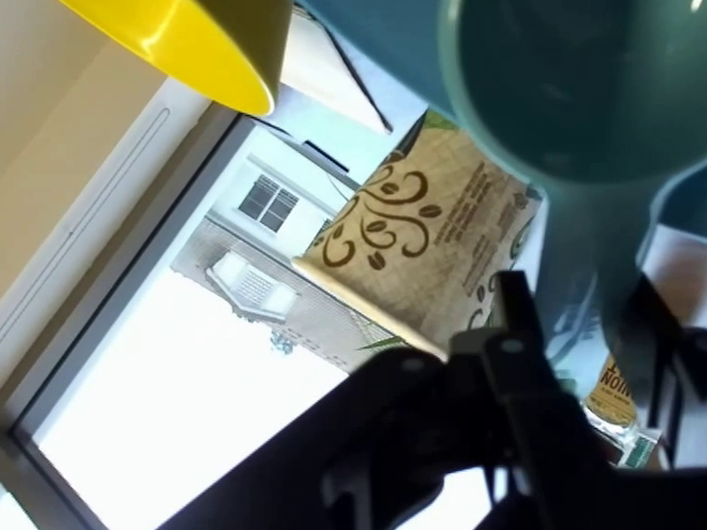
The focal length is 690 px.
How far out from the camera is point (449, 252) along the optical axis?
0.262 meters

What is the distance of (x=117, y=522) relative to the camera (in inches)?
61.90

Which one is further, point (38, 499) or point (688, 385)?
point (38, 499)

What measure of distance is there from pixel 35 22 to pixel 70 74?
0.446 ft

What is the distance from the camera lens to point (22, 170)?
1635 millimetres

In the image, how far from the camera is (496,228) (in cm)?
27.1

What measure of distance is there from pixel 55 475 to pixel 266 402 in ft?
1.575

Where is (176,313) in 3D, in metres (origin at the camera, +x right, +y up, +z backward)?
(-0.445, -0.122, -1.840)

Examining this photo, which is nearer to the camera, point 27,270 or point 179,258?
point 27,270

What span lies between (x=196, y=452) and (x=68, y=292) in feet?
1.536

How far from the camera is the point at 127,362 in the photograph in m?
1.770

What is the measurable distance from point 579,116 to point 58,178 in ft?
5.301

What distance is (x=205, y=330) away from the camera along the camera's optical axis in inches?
73.07

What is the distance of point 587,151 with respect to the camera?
0.412 feet

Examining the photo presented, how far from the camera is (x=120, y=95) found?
1.627 meters

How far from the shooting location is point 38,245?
4.984 ft

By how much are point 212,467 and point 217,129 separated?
0.803 metres

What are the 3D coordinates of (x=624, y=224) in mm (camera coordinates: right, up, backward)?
(53, 8, -128)

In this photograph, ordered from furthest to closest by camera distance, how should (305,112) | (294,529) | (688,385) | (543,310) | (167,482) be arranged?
(167,482)
(305,112)
(543,310)
(688,385)
(294,529)

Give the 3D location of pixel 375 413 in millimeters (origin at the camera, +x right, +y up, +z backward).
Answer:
(4, -23, -108)

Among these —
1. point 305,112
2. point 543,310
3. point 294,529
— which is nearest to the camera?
point 294,529

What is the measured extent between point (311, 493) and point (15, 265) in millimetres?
1583

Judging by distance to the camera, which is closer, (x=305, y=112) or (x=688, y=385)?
(x=688, y=385)
